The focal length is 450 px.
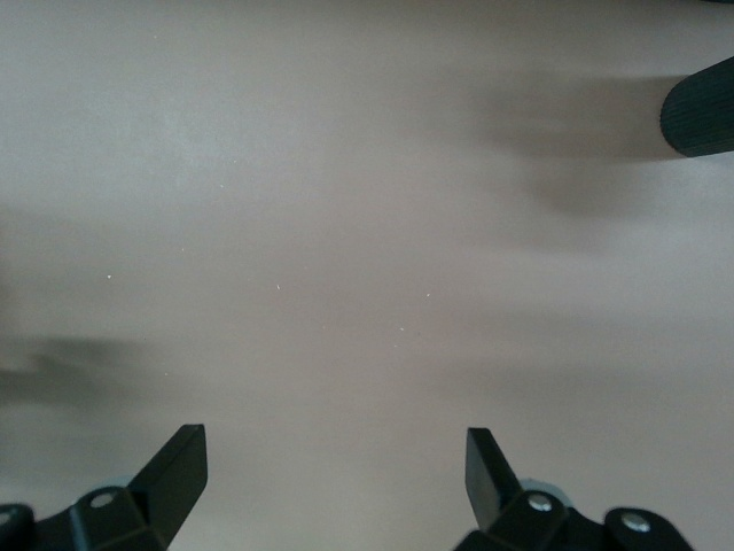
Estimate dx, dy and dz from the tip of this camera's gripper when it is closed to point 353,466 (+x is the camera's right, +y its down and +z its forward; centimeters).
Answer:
(-1.1, 20.1, 44.5)

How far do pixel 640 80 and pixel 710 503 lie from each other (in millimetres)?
570

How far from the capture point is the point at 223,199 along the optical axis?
0.552 meters

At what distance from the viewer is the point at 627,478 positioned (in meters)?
0.603

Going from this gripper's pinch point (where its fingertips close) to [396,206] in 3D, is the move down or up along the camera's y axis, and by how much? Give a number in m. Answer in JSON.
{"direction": "up", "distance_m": 0.148}

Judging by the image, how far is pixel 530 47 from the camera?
0.516 m

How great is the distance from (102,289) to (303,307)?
0.264 m

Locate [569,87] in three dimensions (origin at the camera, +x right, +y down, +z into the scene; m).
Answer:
(0.237, -0.225, 0.522)

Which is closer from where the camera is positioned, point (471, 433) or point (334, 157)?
point (471, 433)

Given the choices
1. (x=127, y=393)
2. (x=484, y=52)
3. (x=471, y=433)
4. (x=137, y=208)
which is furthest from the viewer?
(x=127, y=393)

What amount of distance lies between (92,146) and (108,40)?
126 mm

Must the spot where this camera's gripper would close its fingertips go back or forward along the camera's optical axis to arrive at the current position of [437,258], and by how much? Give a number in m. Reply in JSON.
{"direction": "forward", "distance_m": 0.395}

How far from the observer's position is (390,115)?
532 millimetres

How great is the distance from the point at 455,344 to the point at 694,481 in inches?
15.15

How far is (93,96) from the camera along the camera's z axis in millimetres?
535

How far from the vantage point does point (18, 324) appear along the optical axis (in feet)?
1.918

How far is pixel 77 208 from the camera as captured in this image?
0.558 meters

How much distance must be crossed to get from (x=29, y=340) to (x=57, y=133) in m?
0.275

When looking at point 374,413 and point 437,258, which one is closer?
point 437,258

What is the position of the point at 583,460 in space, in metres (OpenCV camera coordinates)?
(0.291, 0.250, 0.600)

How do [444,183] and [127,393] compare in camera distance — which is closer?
[444,183]

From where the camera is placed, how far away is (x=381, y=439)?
0.601 m

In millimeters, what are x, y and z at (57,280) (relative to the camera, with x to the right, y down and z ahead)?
(-407, 4, 574)

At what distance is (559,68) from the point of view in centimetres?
51.9

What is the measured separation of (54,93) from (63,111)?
0.076 ft

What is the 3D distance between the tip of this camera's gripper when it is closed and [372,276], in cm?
40.6

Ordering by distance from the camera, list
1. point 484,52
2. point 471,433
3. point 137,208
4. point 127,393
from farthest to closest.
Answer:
point 127,393
point 137,208
point 484,52
point 471,433
